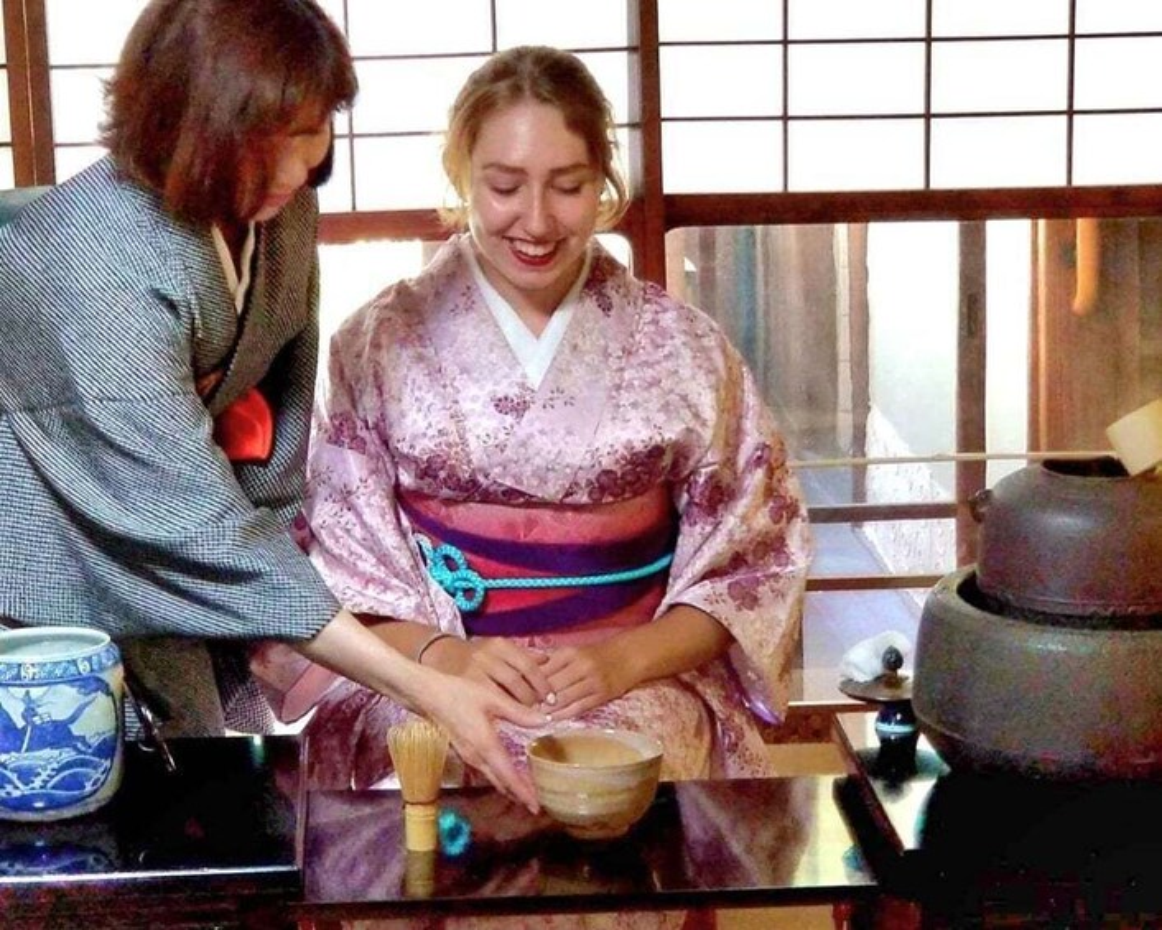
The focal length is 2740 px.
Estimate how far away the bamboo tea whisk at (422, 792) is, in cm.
235.6
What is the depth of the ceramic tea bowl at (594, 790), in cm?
234.0
